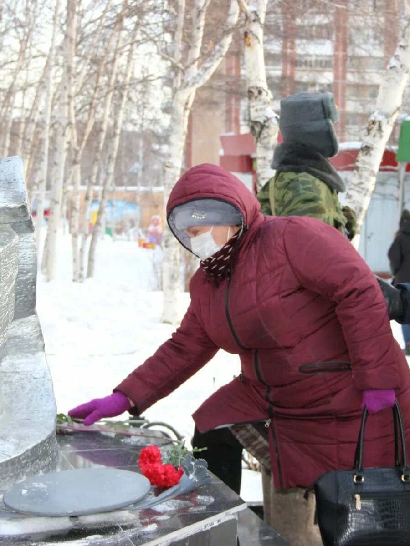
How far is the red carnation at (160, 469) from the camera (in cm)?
262.7
